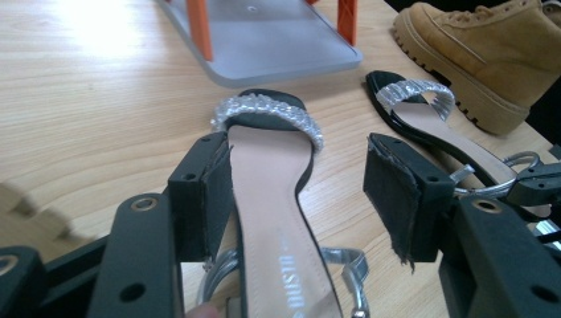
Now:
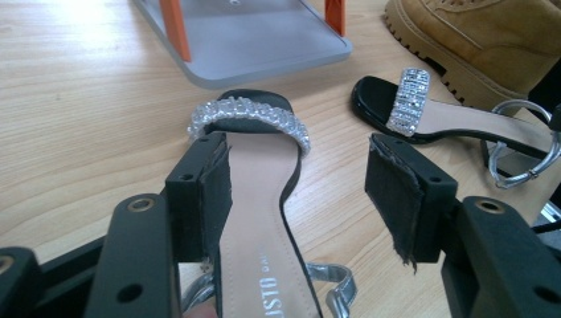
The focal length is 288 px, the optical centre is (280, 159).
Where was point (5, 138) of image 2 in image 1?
[44, 121]
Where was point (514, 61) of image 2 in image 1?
[516, 76]
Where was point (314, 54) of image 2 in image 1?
[326, 61]
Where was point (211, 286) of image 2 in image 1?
[234, 260]
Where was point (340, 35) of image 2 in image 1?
[351, 44]
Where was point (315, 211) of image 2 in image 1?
[326, 205]
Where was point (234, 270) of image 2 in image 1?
[257, 247]
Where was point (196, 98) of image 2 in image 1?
[217, 95]
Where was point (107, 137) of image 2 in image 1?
[135, 125]
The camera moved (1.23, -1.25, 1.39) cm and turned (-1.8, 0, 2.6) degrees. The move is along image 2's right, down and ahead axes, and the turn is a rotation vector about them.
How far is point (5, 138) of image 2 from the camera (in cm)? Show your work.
Match in image 1: (44, 121)
Lens distortion: small
With the camera's turn undone = (44, 121) rotated by (1.8, 0, -2.6) degrees = (41, 123)
Shift in x = 41 - 5 = 36 px
Pixels from centre = 41 - 280 = -239 px
Depth = (focal length * move right - pixels from centre * move ahead) / shift = (288 * 1.23 - (-239) * 1.39) / 36 = (354.24 - (-332.21)) / 36 = 686.45 / 36 = 19.1 cm
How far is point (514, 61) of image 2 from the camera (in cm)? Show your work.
Match in image 1: (516, 76)
Lens distortion: small
With the camera's turn undone = (516, 76) rotated by (1.8, 0, -2.6) degrees = (514, 55)
Shift in y = 55 - 61 = -6 px, too small to triangulate
Depth ≈ 36.7 cm
